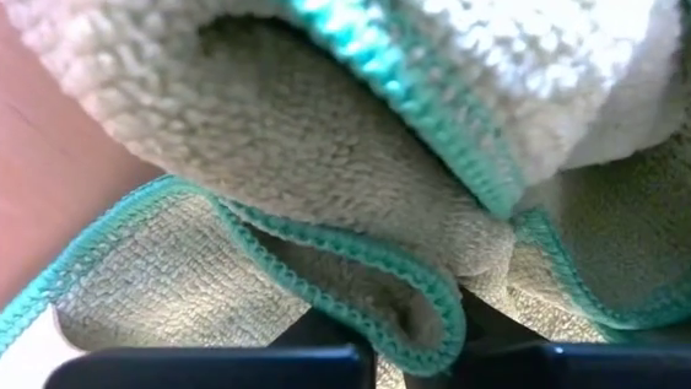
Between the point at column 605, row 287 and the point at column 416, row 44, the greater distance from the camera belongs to the point at column 605, row 287.
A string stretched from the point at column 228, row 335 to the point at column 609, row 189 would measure 10.9 cm.
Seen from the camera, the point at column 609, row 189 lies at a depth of 10.4 cm.
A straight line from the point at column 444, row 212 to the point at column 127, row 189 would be 7.0 cm long.
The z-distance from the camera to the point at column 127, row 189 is 9.1 cm.
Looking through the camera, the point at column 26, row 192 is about 8.3 cm away.
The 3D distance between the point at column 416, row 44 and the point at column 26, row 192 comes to 8.3 cm.
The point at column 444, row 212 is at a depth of 7.7 cm.
